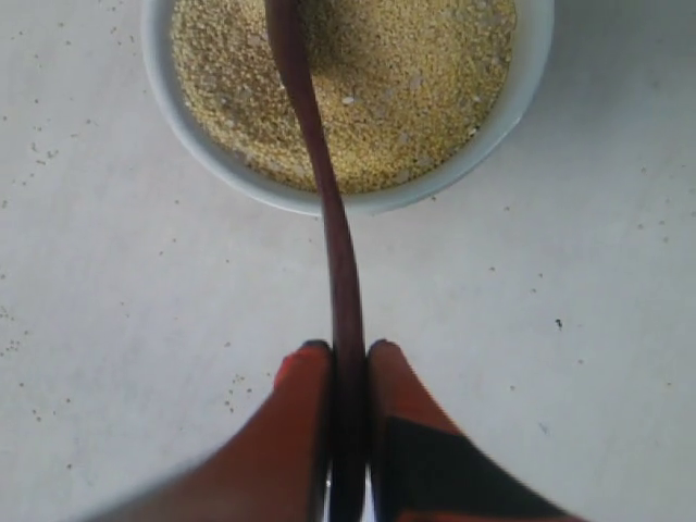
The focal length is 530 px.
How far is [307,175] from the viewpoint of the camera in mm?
169

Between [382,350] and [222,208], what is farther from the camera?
[222,208]

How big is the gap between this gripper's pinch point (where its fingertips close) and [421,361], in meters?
0.09

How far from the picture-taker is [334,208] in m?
0.12

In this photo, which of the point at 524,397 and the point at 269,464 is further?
the point at 524,397

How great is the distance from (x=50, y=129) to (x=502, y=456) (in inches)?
8.76

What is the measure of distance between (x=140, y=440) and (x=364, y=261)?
0.11 m

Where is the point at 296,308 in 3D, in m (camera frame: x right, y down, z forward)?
(-0.020, 0.028, 0.211)

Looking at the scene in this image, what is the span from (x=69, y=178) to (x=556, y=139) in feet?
0.65

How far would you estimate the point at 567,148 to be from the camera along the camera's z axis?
20.7 cm

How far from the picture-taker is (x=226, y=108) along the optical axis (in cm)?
17.0

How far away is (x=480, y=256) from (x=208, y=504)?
162 mm

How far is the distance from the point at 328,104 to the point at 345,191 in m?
0.03

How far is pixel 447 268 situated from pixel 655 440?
0.10 m

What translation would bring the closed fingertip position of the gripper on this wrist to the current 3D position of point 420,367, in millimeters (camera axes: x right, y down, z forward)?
(27, 18, 86)

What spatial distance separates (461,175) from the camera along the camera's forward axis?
15.8 centimetres

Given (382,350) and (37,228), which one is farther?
(37,228)

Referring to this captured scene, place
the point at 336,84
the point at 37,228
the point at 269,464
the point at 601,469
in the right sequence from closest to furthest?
the point at 269,464
the point at 336,84
the point at 601,469
the point at 37,228

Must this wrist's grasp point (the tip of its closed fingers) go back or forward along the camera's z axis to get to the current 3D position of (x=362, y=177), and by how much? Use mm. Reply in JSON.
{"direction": "forward", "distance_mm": 49}

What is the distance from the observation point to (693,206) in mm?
201

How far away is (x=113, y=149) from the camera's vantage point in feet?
0.73

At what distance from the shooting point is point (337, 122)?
17.1 cm

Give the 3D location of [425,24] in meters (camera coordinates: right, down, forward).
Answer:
(0.026, -0.069, 0.174)

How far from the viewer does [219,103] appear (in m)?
0.17

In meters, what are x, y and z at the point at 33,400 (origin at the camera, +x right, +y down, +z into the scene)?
(-0.125, 0.065, 0.216)

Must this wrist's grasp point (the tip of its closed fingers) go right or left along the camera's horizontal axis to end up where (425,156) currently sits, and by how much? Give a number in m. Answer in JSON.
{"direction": "right", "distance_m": 0.023}

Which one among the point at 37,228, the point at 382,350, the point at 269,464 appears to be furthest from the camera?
the point at 37,228
